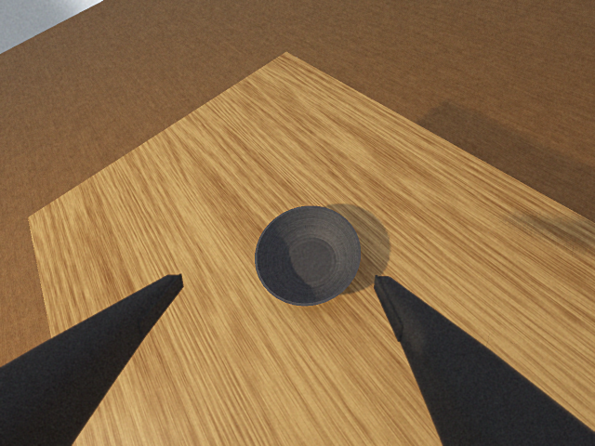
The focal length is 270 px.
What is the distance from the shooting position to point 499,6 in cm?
171.0

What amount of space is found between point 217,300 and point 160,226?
0.567 ft

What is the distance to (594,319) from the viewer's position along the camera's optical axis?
273 millimetres

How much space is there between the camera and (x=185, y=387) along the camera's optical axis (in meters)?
0.313

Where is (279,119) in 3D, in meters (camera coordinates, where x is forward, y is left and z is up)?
(0.508, 0.035, 0.198)

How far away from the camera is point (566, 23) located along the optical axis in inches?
59.76

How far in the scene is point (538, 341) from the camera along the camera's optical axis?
272mm

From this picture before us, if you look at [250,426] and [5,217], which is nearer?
[250,426]

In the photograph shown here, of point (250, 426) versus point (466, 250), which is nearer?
point (250, 426)

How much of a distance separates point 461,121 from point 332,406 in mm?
1482

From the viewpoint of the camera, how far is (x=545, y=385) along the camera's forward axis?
255 millimetres

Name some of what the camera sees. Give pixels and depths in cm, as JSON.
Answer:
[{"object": "bowl", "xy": [308, 255], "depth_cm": 35.9}]

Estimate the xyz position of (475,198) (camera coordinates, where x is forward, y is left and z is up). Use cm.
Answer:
(35.9, -24.1, 3.3)

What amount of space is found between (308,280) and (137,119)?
6.738ft

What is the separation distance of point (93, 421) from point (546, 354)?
0.504m

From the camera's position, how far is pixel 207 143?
0.513 meters

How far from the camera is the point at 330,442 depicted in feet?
0.868

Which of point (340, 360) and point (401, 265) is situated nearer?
point (340, 360)
